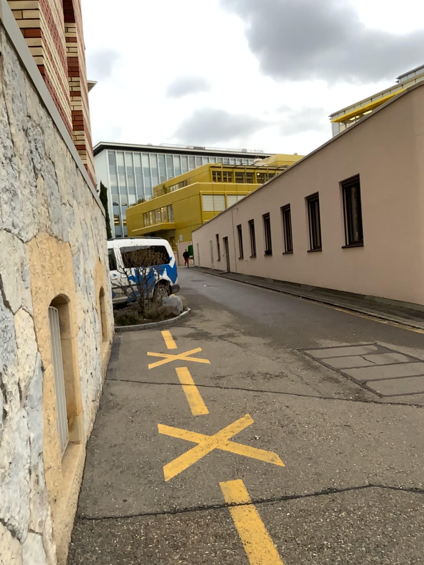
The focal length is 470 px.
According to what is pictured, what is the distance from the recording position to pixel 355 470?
9.84 ft

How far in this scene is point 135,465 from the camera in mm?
3160

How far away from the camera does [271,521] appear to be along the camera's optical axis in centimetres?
249

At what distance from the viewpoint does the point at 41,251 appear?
2408 millimetres

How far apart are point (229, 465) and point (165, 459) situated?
1.47 feet

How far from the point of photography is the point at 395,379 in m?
4.86

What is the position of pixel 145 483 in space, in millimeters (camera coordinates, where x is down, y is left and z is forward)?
(1286, 405, 2930)

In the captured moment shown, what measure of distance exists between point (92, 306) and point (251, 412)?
2.01 m

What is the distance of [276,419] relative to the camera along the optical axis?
12.9 ft

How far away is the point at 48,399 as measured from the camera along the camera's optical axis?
215cm

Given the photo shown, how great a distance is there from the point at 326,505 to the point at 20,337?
6.31 ft

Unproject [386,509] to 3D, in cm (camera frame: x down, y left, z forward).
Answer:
(127, -95, 256)

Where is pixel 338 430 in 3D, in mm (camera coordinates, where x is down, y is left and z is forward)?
(1190, -979, 3641)

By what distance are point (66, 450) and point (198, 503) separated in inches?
36.1

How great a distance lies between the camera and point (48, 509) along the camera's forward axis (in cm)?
199

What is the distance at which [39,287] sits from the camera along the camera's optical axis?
2.26 m
